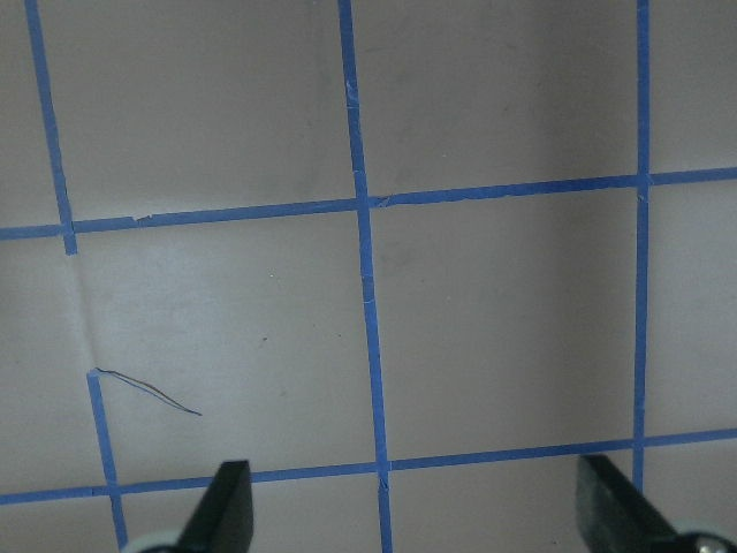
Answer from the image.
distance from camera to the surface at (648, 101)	441 millimetres
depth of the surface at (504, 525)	507 millimetres
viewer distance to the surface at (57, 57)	420 millimetres
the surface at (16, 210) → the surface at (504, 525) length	515 millimetres
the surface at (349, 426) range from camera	484 millimetres
